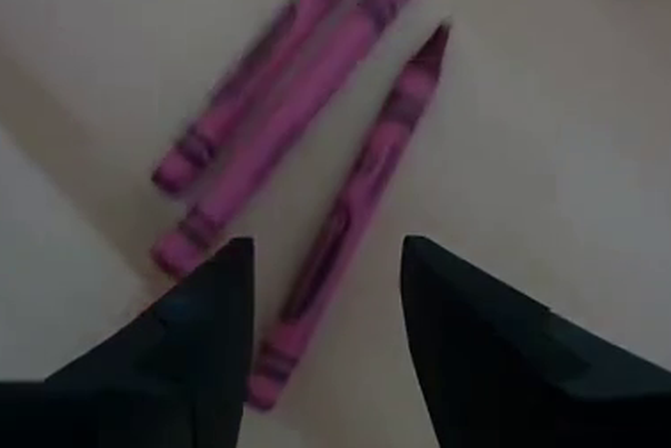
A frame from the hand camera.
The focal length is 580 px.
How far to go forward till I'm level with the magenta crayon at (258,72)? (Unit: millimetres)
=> 30 mm
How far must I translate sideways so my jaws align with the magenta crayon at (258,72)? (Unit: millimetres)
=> left by 15 mm
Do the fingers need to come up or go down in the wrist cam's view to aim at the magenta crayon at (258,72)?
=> up
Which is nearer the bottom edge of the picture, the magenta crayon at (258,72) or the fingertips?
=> the fingertips
